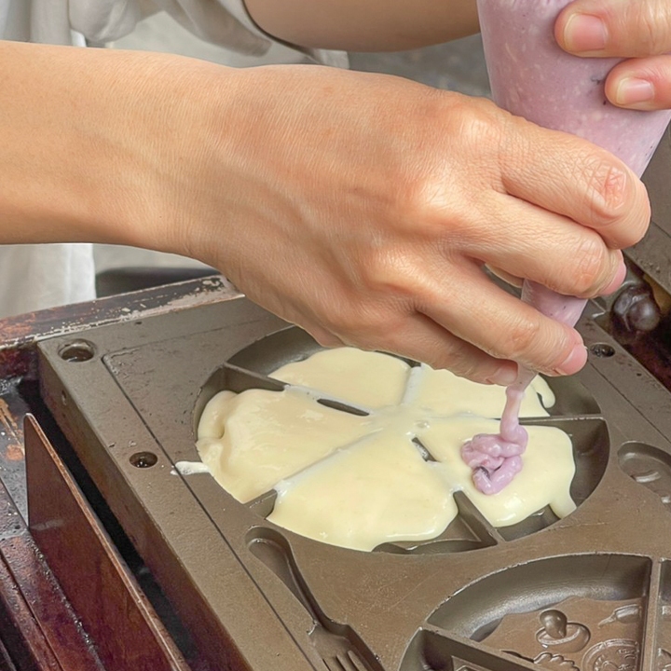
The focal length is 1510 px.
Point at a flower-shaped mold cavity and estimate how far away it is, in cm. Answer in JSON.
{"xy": [468, 513], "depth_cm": 53.8}
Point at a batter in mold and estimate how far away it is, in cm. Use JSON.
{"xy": [375, 448], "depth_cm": 56.4}
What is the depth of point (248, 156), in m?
0.473
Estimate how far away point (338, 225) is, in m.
0.469
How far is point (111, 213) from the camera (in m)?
0.494
